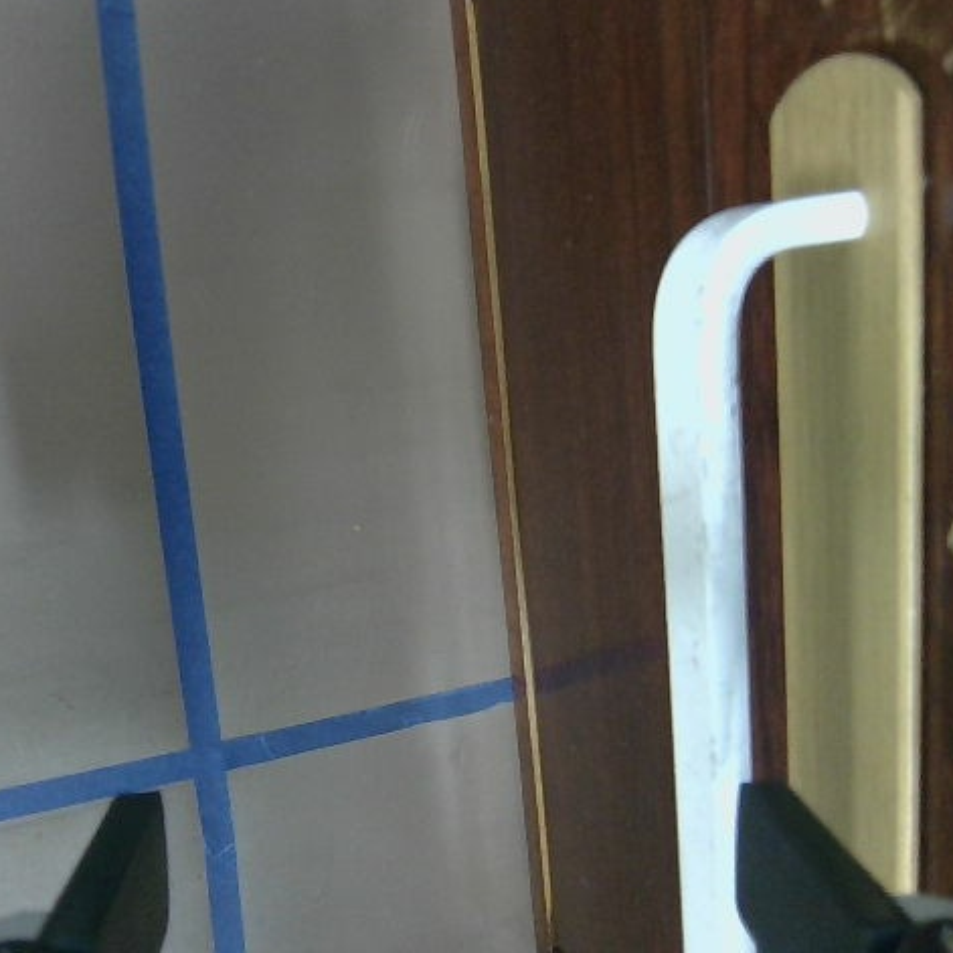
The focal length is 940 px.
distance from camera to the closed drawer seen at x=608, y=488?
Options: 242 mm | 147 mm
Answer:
242 mm
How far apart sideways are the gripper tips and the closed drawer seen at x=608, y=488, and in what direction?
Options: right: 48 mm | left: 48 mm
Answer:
right: 48 mm
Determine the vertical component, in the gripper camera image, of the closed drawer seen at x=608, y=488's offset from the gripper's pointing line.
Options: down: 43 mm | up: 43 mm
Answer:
up: 43 mm
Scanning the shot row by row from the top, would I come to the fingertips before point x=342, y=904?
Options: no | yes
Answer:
yes
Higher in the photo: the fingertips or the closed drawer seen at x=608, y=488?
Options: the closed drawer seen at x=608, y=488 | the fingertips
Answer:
the closed drawer seen at x=608, y=488
